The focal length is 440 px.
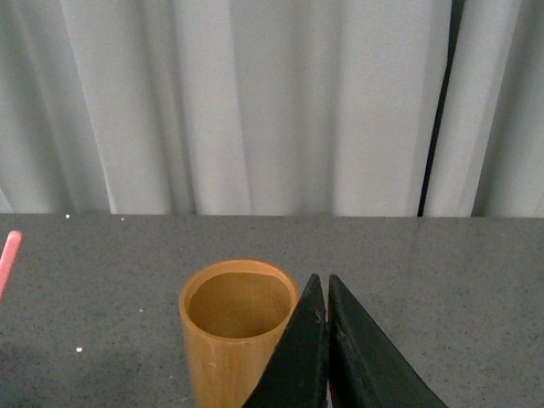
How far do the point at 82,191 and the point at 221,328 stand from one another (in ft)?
1.416

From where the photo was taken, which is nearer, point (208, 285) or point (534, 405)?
point (208, 285)

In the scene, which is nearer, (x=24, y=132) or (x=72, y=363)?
(x=72, y=363)

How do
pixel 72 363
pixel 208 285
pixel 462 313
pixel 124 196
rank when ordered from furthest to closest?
pixel 124 196, pixel 462 313, pixel 72 363, pixel 208 285

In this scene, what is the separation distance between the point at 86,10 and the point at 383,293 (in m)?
0.443

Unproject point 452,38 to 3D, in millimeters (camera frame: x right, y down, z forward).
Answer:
(216, -198, 512)

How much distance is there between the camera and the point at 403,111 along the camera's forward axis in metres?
0.524

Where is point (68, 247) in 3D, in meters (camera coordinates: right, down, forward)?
(-0.258, 0.055, 0.561)

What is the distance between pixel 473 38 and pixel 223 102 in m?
0.293

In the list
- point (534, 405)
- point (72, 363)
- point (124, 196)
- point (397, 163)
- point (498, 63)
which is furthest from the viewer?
point (124, 196)

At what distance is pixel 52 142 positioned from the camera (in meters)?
0.619

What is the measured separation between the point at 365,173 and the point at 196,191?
0.236 meters

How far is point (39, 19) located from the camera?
523mm

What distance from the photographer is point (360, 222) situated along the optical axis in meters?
0.600

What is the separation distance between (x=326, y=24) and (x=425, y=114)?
16.2 centimetres

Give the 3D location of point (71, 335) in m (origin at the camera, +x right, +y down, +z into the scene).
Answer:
(-0.199, 0.131, 0.439)

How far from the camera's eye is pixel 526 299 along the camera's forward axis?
473 millimetres

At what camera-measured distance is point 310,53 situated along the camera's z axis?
521 mm

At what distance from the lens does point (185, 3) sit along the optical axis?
466mm

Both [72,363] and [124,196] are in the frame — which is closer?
[72,363]

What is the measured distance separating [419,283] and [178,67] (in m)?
0.385

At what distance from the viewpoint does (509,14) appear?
45.8cm

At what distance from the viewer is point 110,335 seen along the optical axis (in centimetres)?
43.7
